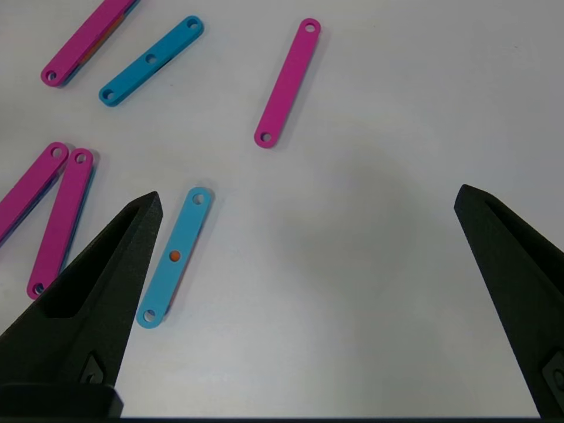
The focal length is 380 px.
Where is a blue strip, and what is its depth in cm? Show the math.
Location: (168, 274)
Endpoints: (145, 327), (204, 189)
Apparent size = √((204 − 145)² + (327 − 189)²) = 150 px
Real size ≈ 11.9 cm
Depth = focal length × real size / apparent size = 380 × 11.9 / 150 = 30.1 cm
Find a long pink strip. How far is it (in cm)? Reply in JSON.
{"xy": [61, 224], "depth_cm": 31.5}
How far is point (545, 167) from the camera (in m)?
0.333
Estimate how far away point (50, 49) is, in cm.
35.8
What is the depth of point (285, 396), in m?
0.297
